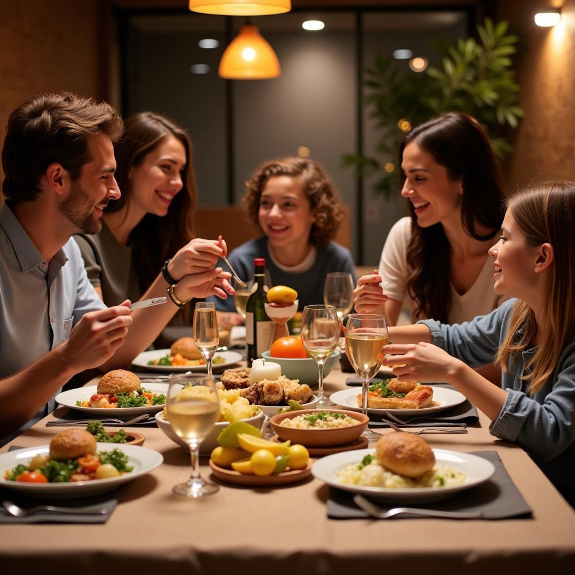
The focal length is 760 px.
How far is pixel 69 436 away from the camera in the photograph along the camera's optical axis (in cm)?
125

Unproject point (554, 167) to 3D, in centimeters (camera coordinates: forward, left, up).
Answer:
(493, -173, 78)

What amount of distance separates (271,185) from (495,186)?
1114mm

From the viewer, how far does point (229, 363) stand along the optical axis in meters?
2.26

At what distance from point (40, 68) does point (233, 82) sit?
2179 millimetres

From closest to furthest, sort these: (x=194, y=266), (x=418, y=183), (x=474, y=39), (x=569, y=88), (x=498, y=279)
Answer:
1. (x=498, y=279)
2. (x=194, y=266)
3. (x=418, y=183)
4. (x=569, y=88)
5. (x=474, y=39)

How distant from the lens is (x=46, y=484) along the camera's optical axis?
116 centimetres

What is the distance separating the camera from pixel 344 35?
6.99 meters

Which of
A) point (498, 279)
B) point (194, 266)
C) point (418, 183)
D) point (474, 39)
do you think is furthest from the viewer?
point (474, 39)

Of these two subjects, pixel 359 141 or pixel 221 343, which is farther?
pixel 359 141

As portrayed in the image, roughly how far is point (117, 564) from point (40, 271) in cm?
116

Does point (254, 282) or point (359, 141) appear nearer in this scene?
point (254, 282)

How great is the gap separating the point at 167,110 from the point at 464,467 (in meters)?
6.40

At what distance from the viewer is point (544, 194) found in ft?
5.65

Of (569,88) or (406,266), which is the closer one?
(406,266)

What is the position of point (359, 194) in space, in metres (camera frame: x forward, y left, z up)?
(7.09, -0.68, 0.86)

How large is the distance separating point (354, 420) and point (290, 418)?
0.12 m

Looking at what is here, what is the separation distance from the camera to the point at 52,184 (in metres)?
2.00

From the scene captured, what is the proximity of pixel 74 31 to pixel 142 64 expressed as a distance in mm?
1070

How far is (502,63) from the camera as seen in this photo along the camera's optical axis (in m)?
5.43

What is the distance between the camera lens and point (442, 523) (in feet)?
3.60

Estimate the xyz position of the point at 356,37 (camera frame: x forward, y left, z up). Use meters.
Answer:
(6.94, -0.64, 2.29)

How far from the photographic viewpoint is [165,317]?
2336 mm
